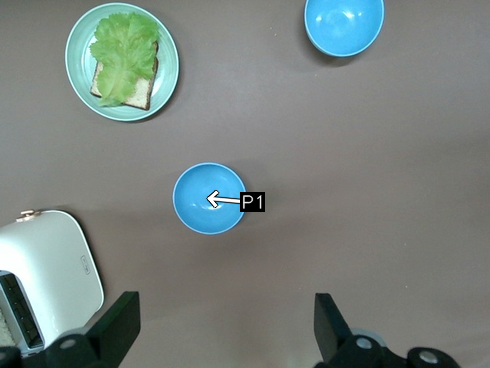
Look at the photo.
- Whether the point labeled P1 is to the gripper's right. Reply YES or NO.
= NO
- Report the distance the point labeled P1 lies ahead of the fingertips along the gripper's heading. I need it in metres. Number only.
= 0.428
